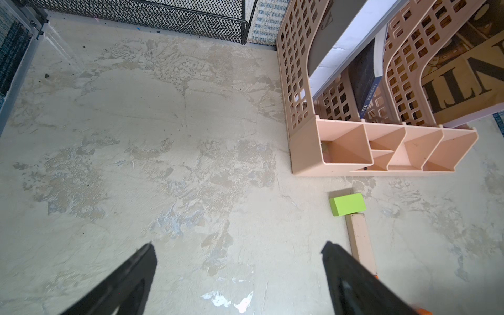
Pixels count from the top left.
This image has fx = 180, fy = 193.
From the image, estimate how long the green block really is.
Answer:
6.6 cm.
